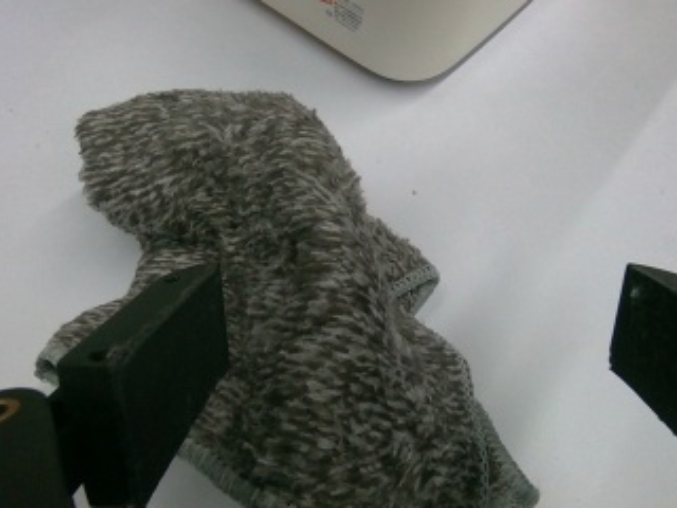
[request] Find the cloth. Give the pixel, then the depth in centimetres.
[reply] (x=293, y=307), 10.3 cm
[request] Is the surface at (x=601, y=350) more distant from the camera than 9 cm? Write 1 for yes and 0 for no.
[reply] 1
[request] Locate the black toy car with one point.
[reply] not in this picture
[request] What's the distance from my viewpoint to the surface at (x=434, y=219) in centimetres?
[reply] 20.3
